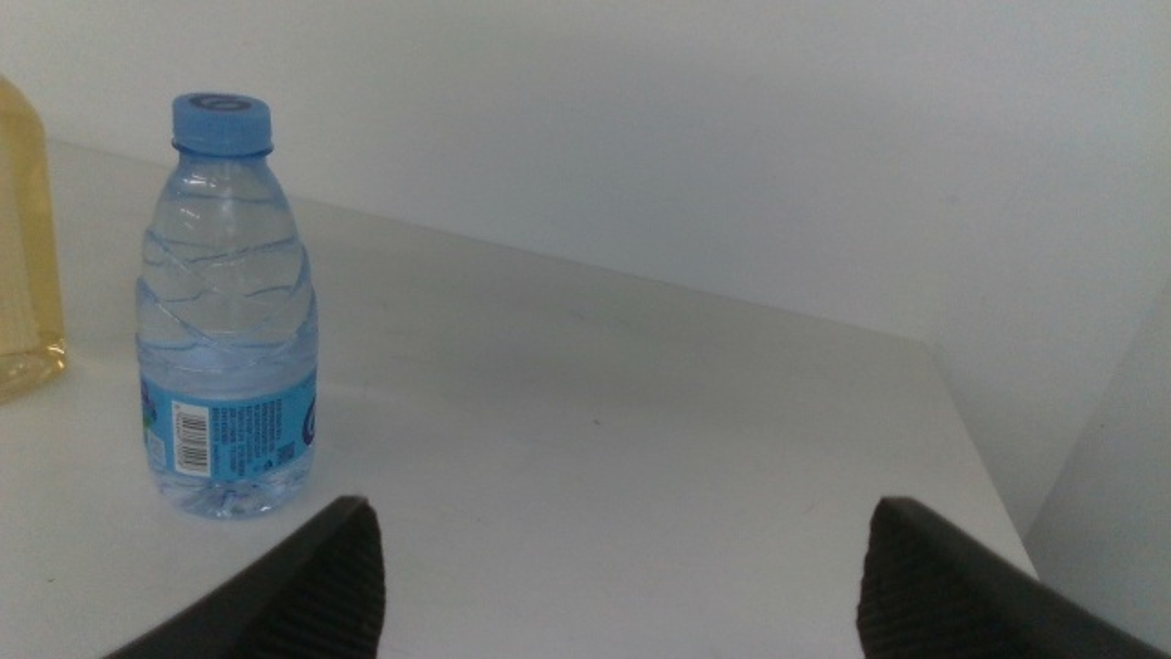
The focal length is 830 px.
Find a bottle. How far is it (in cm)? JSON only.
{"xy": [225, 286], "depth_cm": 30.2}
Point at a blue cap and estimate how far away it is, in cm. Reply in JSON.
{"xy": [222, 119], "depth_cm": 28.3}
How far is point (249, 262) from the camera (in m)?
0.303
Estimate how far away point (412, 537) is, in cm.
35.6
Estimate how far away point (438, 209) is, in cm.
65.8
